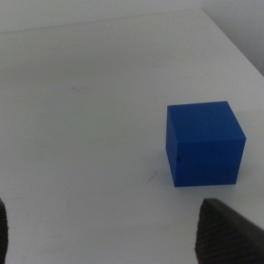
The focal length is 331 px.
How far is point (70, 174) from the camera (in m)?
0.313
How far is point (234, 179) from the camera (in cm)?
27.8
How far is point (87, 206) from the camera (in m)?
0.282
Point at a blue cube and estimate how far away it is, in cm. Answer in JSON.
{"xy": [204, 143], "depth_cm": 25.5}
